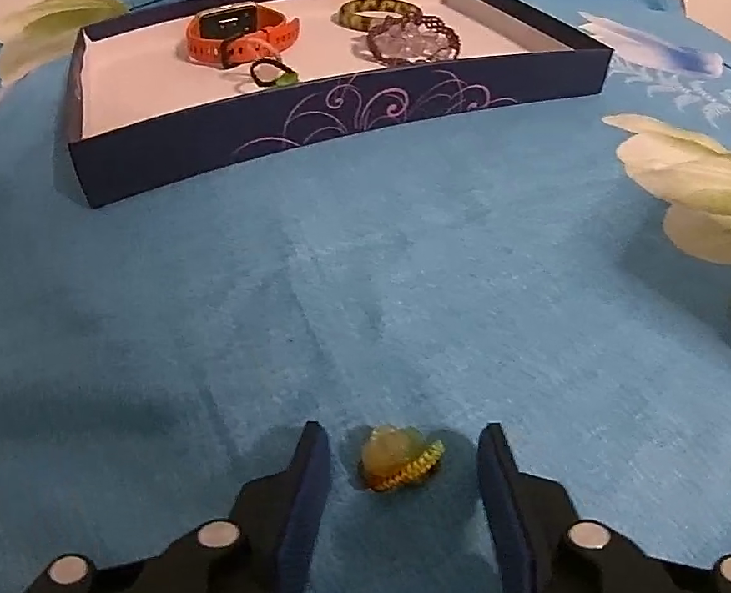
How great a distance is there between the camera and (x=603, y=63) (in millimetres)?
263

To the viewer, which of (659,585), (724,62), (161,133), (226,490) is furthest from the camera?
(724,62)

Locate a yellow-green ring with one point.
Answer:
(398, 457)

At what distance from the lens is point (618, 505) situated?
0.380 ft

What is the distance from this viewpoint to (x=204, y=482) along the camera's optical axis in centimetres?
11.9

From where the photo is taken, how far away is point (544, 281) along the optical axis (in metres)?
0.17

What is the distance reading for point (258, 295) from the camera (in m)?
0.16

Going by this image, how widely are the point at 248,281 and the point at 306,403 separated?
50mm

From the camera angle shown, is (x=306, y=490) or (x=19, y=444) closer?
(x=306, y=490)

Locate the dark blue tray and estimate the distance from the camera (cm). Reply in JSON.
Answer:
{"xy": [342, 114], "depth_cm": 21.8}

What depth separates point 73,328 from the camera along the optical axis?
15.0cm

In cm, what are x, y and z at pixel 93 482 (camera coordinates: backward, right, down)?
(-11.6, -7.3, 4.8)

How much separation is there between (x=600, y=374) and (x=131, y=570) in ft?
0.45

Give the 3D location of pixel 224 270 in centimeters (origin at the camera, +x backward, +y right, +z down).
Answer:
(-16.9, -4.7, -0.9)

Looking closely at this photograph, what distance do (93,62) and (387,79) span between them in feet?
0.72

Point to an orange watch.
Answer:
[238, 31]

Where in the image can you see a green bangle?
(378,10)

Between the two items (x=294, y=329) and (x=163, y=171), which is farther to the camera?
(x=163, y=171)

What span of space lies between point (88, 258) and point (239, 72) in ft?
0.51

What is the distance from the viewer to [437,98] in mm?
235

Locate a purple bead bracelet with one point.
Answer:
(414, 42)

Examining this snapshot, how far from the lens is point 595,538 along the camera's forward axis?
0.230ft
